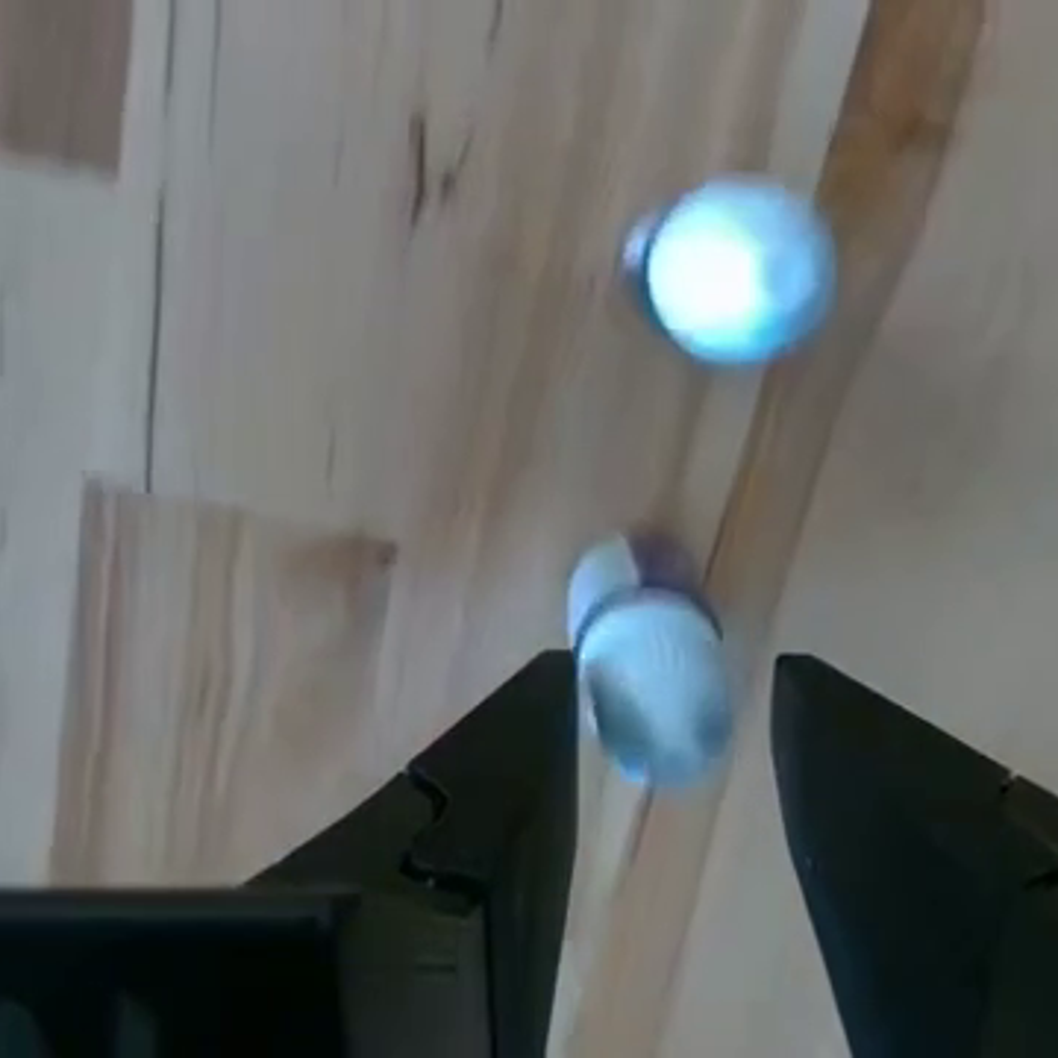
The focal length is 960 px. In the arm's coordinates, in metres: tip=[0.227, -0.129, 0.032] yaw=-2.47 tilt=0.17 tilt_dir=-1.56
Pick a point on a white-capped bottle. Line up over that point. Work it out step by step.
White-capped bottle: at (650, 674)
Spot straight below the gripper: (691, 705)
Error right in the picture ~ -0.005 m
Error up in the picture ~ 0.004 m
Picture right, in the arm's axes = (cos(yaw), sin(yaw)) = (cos(-2.47), sin(-2.47)) = (-0.783, -0.622)
Picture up, in the arm's axes = (-sin(yaw), cos(yaw)) = (0.622, -0.783)
Move = error right * picture right + error up * picture up = -0.005 * (-0.783, -0.622) + 0.004 * (0.622, -0.783) = (0.006, 0.000) m
Target = tip + move = (0.227, -0.129) + (0.006, 0.000) = (0.233, -0.129) m
Distance to move = sqrt(0.006**2 + 0.000**2) = 0.006 m
Lined up to begin with (within 0.02 m)? 0.006 < 0.02, so yes
